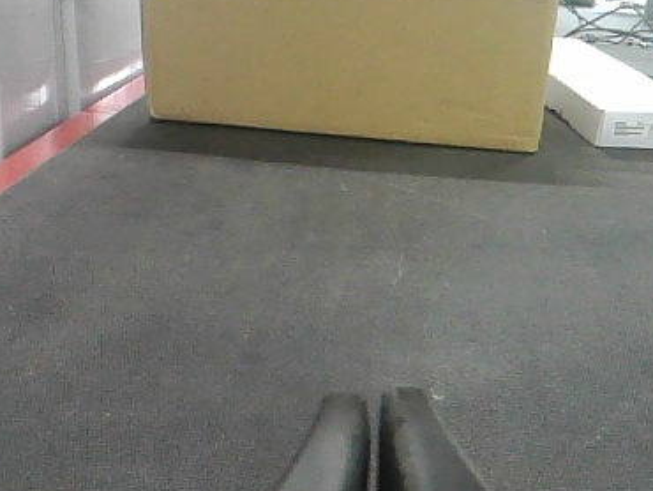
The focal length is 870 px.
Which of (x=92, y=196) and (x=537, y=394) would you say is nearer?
(x=537, y=394)

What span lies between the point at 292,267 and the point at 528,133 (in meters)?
0.430

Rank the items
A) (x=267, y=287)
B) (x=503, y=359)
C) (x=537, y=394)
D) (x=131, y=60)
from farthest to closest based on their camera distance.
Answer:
1. (x=131, y=60)
2. (x=267, y=287)
3. (x=503, y=359)
4. (x=537, y=394)

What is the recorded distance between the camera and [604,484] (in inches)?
16.16

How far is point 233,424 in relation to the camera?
0.447 m

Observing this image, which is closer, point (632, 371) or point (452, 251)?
point (632, 371)

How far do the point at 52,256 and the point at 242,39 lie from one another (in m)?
0.411

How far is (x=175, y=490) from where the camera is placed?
398 millimetres

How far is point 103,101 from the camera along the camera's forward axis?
1109 millimetres

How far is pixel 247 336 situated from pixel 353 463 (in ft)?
1.447

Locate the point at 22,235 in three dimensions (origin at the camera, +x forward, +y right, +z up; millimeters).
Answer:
(669, -228, 7)

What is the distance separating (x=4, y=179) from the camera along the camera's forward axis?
2.640 feet

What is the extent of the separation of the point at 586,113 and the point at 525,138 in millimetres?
130

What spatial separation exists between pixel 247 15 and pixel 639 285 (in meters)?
0.524

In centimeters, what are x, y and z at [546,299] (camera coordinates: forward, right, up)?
(60.4, 15.4, -3.8)

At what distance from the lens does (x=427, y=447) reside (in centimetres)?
10.1

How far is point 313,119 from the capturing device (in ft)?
3.218

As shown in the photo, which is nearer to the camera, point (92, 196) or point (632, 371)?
point (632, 371)

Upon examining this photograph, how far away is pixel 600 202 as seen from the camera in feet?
2.680

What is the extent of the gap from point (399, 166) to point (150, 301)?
1.278ft

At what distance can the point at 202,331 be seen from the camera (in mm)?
539

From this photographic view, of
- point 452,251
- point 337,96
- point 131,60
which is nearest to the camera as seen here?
point 452,251

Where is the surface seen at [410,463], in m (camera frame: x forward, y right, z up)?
(0.097, 0.009, -0.024)
